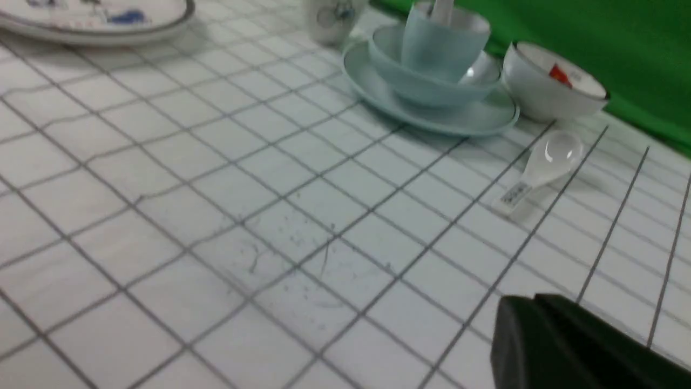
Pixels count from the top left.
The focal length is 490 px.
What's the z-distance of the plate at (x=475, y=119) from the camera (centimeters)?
Looks like 45 cm.

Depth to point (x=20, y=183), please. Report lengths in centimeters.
I'd estimate 28 cm.

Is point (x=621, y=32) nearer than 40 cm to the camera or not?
No

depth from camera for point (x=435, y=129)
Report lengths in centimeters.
Looks like 43 cm.

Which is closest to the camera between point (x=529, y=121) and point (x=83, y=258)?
Point (x=83, y=258) is the nearer one.

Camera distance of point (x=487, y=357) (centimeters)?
It's roughly 27 cm from the lens.

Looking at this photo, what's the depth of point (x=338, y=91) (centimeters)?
45 cm from the camera.

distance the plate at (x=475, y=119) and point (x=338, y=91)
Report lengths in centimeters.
Roughly 13 cm.

